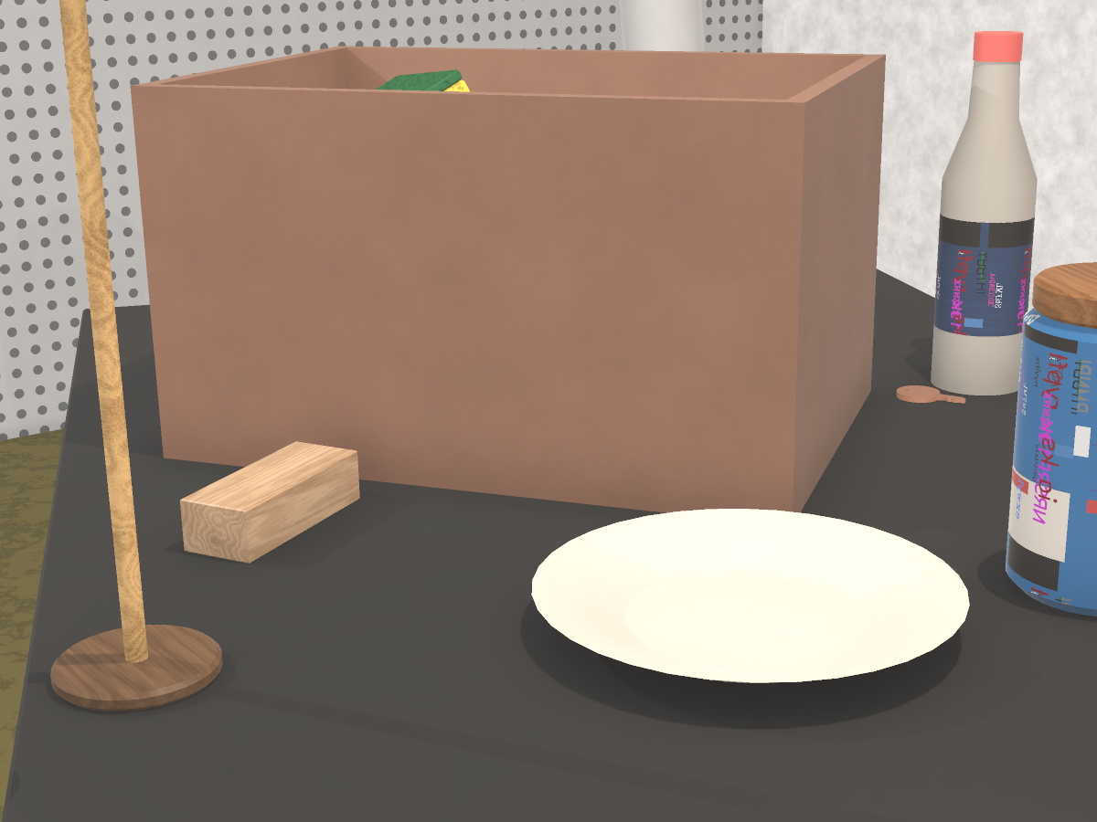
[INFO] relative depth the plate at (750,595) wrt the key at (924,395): -12 inches.
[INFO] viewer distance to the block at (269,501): 33 inches.
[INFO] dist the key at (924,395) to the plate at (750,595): 14 inches.
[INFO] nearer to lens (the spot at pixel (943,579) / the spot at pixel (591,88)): The spot at pixel (943,579).
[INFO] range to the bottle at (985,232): 41 inches.
